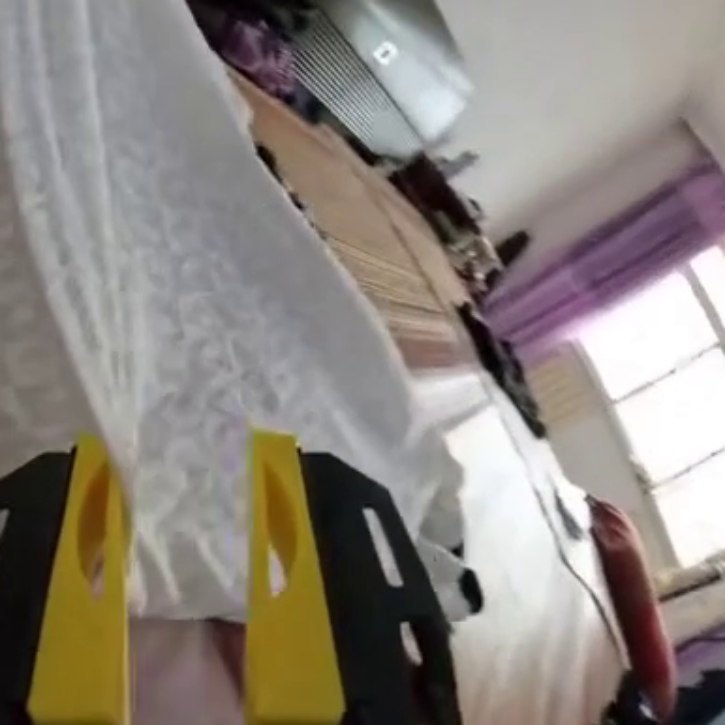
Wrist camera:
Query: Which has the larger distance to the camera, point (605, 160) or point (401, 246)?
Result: Point (605, 160).
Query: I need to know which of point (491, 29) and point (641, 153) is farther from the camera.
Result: Point (641, 153).
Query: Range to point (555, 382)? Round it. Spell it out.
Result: Twenty-three feet.
